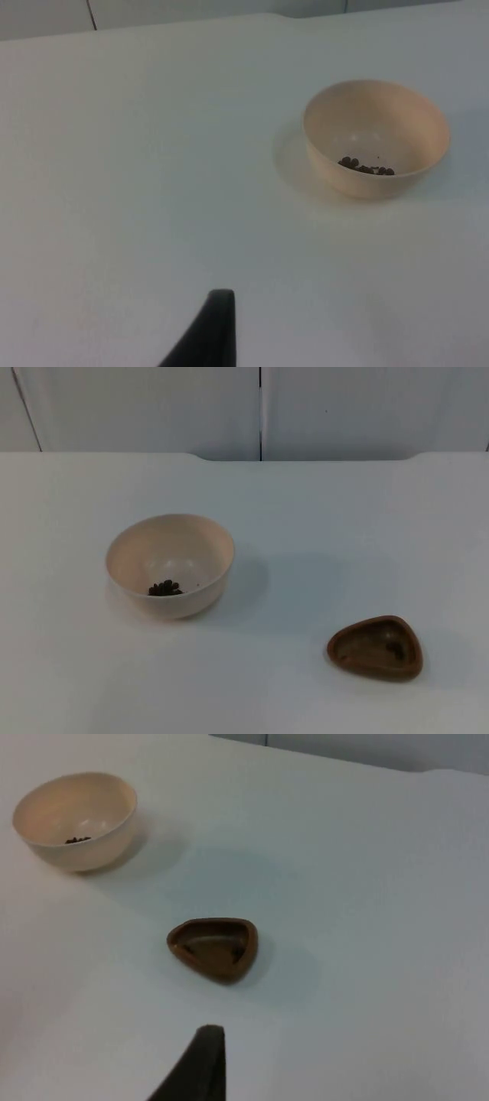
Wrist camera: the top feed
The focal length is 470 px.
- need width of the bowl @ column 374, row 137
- 141 millimeters
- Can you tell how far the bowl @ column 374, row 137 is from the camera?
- 542 millimeters
